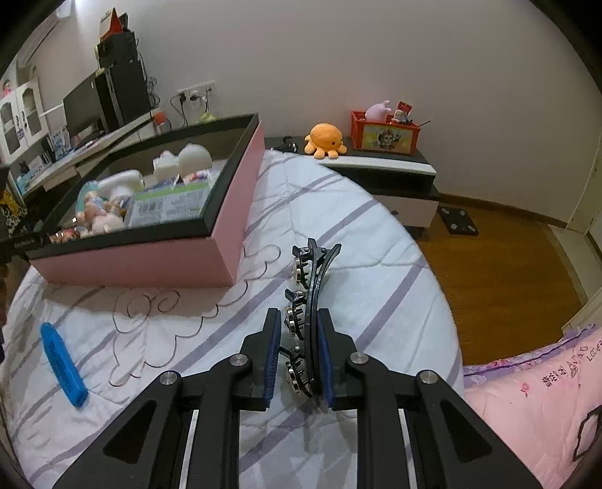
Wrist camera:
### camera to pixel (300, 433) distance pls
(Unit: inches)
approx. 3.5 inches

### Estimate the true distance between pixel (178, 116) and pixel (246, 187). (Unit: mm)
approx. 1329 millimeters

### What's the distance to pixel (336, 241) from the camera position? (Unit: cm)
approx. 17.2 centimeters

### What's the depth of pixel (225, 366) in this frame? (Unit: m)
approx. 0.070 meters

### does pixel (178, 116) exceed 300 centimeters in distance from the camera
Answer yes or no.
no

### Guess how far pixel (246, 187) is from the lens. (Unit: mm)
approx. 199 millimeters

